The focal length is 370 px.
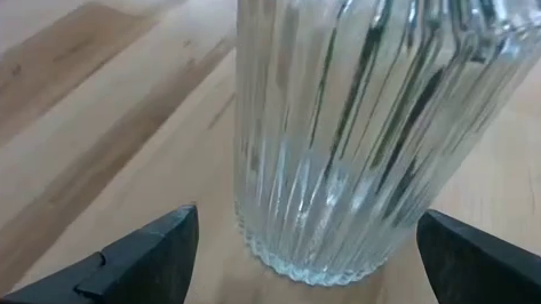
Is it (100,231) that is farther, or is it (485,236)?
(100,231)

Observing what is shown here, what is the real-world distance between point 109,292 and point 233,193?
6.9 cm

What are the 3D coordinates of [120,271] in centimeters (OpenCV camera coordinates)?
(-2.7, 2.2, 6.7)

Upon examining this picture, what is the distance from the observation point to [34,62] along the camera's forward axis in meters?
0.170

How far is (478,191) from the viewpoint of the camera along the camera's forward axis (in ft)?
0.471

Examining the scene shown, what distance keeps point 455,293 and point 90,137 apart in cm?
13.3

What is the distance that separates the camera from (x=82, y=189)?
0.421 ft

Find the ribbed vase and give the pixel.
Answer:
[371, 114]

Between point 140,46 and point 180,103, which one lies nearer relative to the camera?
point 180,103

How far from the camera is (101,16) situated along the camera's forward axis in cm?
19.9

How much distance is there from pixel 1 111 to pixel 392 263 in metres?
0.159

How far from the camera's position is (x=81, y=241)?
116 millimetres

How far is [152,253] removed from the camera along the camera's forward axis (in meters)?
0.076

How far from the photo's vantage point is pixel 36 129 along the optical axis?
0.144 m

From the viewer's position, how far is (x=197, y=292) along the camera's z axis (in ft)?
0.356

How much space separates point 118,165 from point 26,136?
1.51 inches

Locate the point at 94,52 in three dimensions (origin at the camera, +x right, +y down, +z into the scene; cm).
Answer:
(-8.4, -4.8, 17.9)

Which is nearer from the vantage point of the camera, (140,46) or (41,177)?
(41,177)
